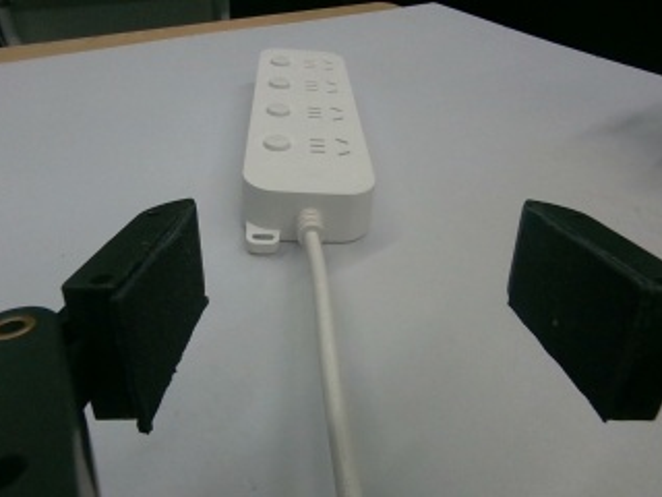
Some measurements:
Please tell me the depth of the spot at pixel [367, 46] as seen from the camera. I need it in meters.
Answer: Estimated at 0.489 meters.
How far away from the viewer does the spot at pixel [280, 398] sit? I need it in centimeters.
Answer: Its depth is about 16.7 centimeters.
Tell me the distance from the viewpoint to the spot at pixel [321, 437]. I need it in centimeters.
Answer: Depth: 15.7 centimeters.
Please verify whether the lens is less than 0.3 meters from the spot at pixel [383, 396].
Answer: Yes
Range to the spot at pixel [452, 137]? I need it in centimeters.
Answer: Depth: 34.3 centimeters.
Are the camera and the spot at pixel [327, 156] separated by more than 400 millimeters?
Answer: No
